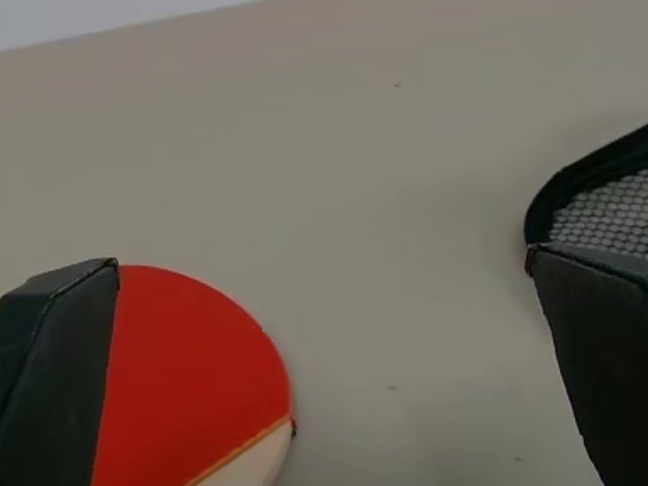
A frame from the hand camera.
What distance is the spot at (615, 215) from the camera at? 27.3 centimeters.
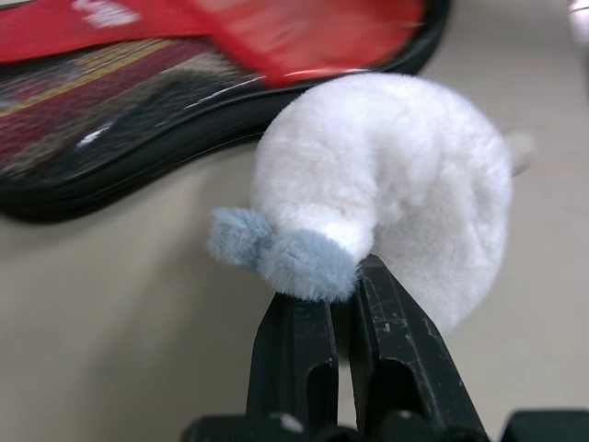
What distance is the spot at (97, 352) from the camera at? 9.8 centimeters.
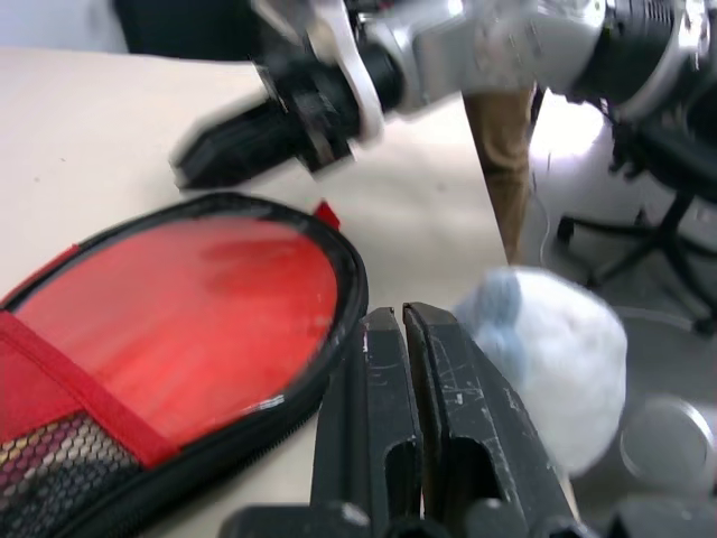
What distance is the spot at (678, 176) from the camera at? 92.9 centimeters.
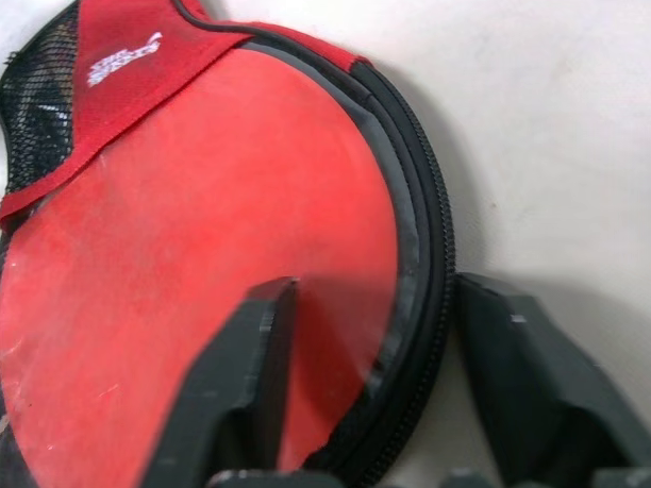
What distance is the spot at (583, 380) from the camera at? 6.1 centimeters.
